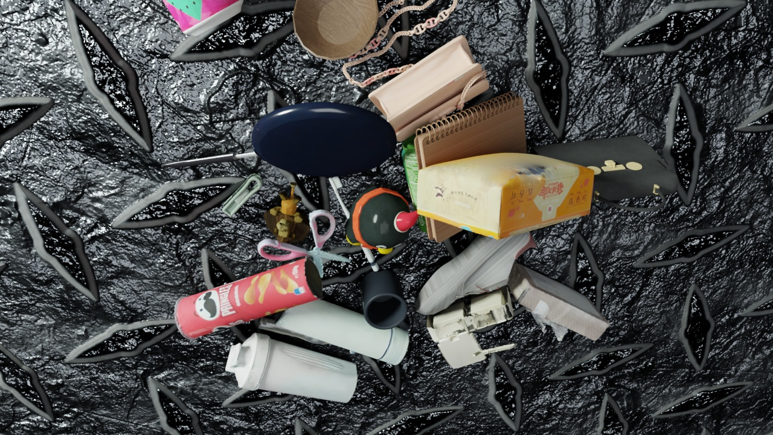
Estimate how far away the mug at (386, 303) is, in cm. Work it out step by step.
Edge pixels: (384, 269), (384, 329)
Real size across the line of sight ≈ 10.2 cm
Apparent size = 329 - 269 = 60 px
Focal length ≈ 550 px
Depth = focal length * real size / apparent size = 550 * 10.2 / 60 = 93.5 cm
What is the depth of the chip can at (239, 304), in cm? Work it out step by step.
Edge pixels: (175, 323), (319, 275)
Real size across the line of sight ≈ 24.1 cm
Apparent size = sqrt((319 - 175)^2 + (323 - 275)^2) = 152 px
Depth = focal length * real size / apparent size = 550 * 24.1 / 152 = 87.2 cm
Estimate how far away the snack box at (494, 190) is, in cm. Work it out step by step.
Edge pixels: (417, 195), (591, 195)
Real size across the line of sight ≈ 23.3 cm
Apparent size = 591 - 417 = 174 px
Depth = focal length * real size / apparent size = 550 * 23.3 / 174 = 73.6 cm
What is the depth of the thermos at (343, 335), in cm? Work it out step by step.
Edge pixels: (284, 311), (406, 350)
Real size across the line of sight ≈ 22.2 cm
Apparent size = sqrt((406 - 284)^2 + (350 - 311)^2) = 128 px
Depth = focal length * real size / apparent size = 550 * 22.2 / 128 = 95.4 cm
